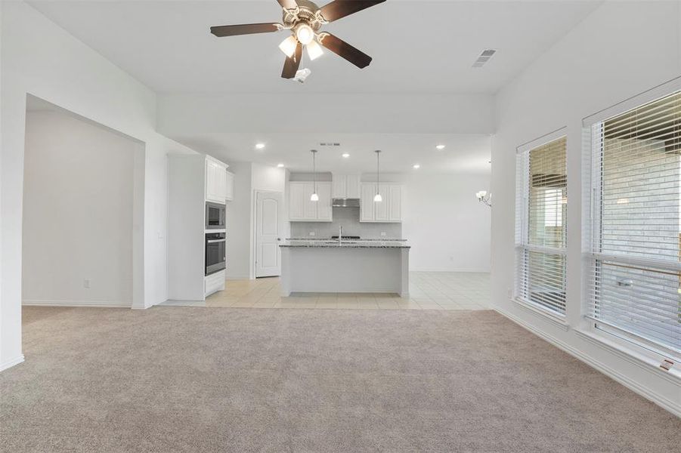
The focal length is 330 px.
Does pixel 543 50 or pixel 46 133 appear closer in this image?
pixel 543 50

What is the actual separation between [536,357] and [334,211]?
6329 mm

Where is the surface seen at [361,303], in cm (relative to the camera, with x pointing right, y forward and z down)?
(32, 501, 119)

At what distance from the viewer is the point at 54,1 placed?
2828mm

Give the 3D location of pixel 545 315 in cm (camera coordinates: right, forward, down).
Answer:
(219, 349, 95)

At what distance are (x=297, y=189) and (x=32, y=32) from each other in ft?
19.1

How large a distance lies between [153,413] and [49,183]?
4.34 meters

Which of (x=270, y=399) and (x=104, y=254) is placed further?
(x=104, y=254)

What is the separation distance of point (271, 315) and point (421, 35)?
3.66 meters

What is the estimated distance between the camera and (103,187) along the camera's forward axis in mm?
4633

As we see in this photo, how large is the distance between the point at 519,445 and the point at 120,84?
528cm

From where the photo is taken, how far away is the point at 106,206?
182 inches

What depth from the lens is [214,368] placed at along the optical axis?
2697mm

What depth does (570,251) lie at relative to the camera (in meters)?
3.11

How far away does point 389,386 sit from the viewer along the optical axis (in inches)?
94.8

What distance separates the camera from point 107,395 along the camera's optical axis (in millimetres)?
2252

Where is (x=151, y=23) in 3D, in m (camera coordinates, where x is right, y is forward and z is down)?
(-1.78, 3.08, -1.92)

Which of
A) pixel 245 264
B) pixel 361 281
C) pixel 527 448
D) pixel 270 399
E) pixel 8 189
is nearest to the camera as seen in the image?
pixel 527 448

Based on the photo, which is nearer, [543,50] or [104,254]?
[543,50]

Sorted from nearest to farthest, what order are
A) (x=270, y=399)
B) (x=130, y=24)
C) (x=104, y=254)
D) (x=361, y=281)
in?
(x=270, y=399)
(x=130, y=24)
(x=104, y=254)
(x=361, y=281)

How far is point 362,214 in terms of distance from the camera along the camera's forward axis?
8.45 m

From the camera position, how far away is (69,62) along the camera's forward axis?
3318 mm

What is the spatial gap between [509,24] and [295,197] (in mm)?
6175
